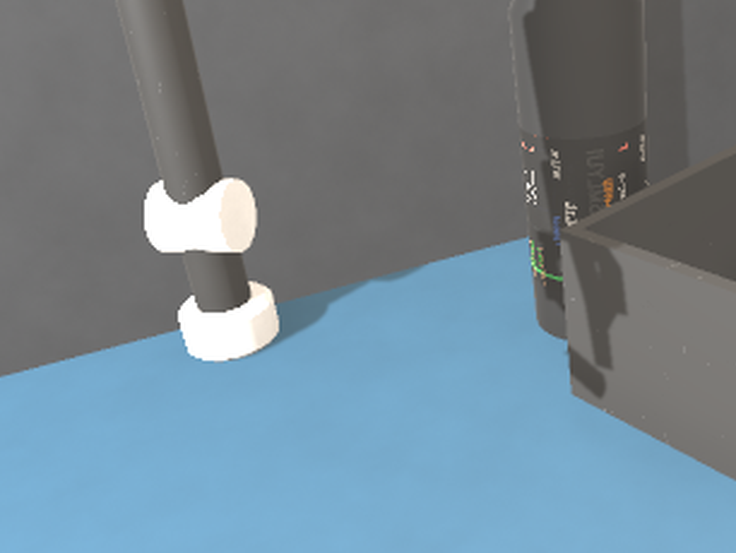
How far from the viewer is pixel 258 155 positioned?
0.96m

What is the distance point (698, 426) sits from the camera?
493 mm

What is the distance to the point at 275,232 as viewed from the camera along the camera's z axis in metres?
0.99

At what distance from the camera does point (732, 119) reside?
1.09m

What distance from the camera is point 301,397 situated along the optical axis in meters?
0.64

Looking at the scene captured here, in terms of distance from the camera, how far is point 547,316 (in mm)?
650

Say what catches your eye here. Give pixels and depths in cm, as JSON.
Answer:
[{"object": "bottle", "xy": [576, 80], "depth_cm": 55.0}]

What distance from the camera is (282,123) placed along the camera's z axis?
3.114 feet
